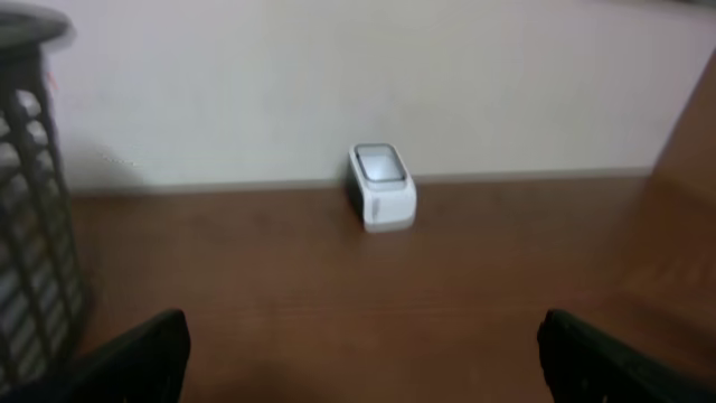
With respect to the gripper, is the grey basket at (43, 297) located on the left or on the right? left
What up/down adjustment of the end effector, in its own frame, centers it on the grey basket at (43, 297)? down 10.8 cm
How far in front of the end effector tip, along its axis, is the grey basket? 13.6 cm
